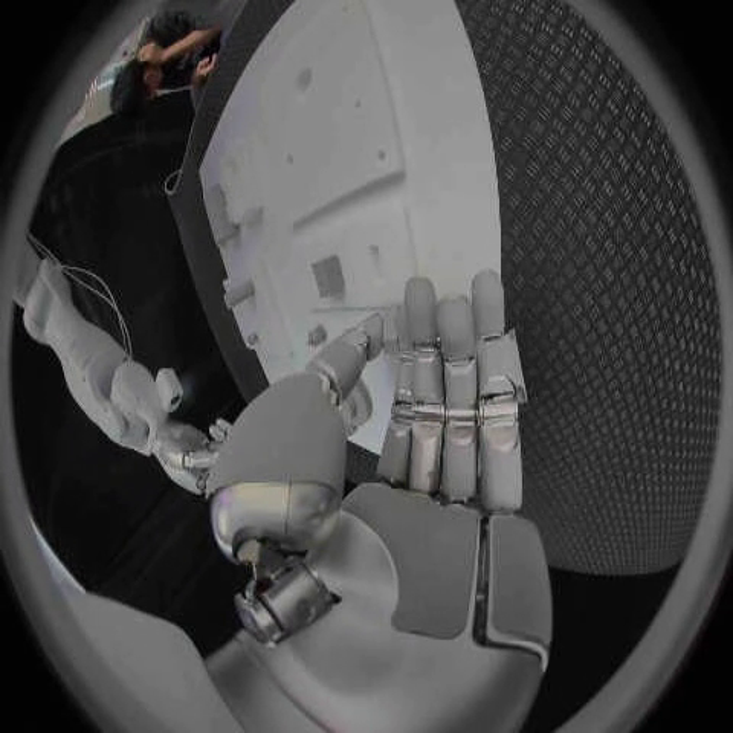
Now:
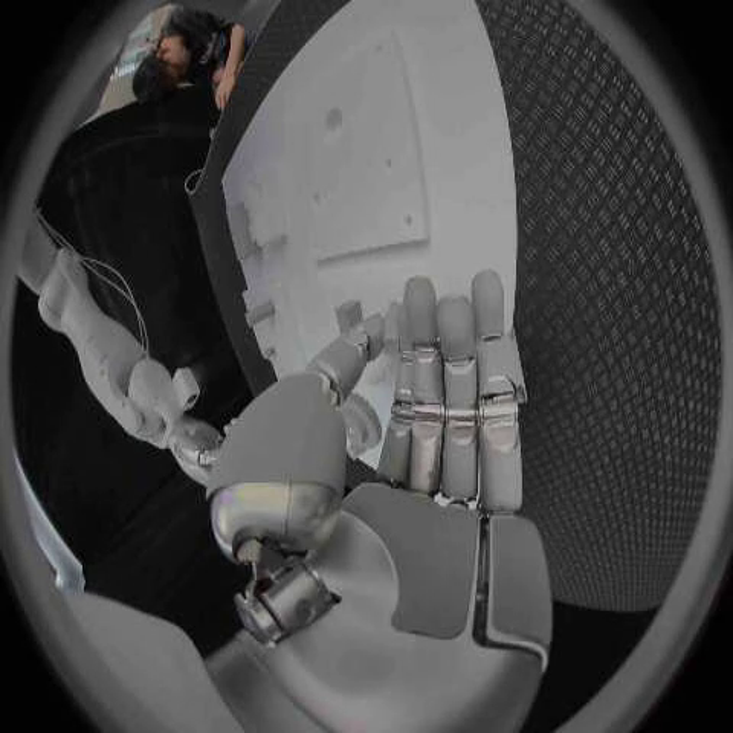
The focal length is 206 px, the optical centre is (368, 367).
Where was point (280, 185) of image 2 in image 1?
[254, 157]
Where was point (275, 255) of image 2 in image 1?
[252, 231]
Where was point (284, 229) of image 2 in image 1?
[260, 201]
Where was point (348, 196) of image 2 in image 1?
[322, 149]
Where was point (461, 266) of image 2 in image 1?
[443, 200]
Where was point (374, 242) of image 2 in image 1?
[350, 189]
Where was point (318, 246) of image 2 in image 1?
[293, 209]
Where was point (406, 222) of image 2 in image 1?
[381, 161]
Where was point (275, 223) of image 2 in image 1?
[251, 197]
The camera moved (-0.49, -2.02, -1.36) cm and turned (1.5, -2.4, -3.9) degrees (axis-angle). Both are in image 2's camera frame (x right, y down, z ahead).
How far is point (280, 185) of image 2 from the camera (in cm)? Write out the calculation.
Match in image 1: (254, 157)
Lens distortion: too large to triangulate
Depth ≈ 16.1 cm
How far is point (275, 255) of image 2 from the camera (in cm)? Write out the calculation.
Match in image 1: (252, 231)
Lens distortion: too large to triangulate
Depth ≈ 21.8 cm
